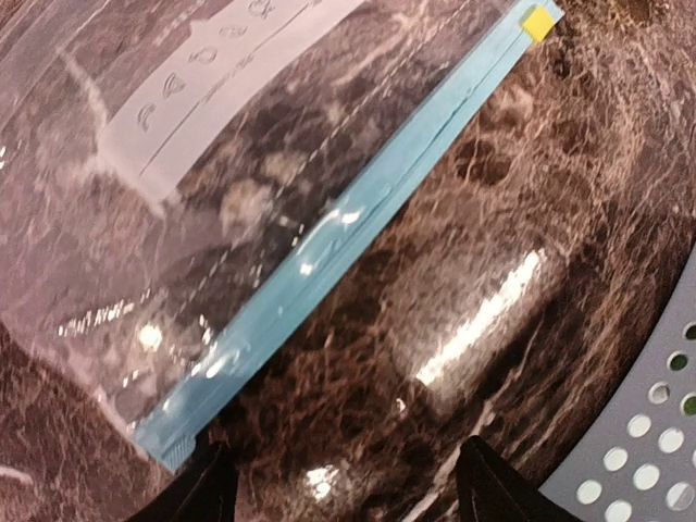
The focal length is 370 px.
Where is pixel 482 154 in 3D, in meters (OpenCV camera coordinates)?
(0.043, -0.032, 0.103)

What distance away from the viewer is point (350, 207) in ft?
0.311

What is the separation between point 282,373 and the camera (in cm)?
9.7

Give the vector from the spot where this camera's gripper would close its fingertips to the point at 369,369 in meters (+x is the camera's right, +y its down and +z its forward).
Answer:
(0.006, -0.024, 0.008)

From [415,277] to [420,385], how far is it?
0.032 m

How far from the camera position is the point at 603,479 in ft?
0.318

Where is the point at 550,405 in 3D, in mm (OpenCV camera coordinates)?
(77, 52, 114)

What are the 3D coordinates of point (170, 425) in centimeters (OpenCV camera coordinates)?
(-4.7, 4.5, 9.0)

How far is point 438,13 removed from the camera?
9.8 cm

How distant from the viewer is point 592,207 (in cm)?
11.2

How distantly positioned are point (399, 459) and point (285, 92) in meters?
0.112

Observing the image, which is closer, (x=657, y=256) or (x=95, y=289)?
(x=95, y=289)

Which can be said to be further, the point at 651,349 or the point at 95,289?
the point at 651,349

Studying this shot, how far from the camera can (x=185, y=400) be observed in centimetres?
9.0

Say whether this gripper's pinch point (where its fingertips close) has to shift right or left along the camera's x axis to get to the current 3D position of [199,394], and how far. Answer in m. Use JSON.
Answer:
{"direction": "left", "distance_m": 0.039}

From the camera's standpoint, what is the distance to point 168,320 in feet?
0.297

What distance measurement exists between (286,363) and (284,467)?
0.034m

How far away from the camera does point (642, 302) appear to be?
0.393 ft

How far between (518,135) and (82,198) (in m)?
0.131

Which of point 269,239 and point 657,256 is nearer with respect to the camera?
point 269,239

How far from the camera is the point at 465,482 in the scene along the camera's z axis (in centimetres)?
7.0

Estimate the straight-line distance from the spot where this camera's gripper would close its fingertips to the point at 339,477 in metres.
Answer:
0.015

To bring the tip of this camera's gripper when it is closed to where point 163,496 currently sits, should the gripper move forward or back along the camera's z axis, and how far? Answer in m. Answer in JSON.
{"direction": "back", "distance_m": 0.031}

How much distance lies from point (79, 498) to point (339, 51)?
165mm

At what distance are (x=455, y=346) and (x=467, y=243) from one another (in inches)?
1.20
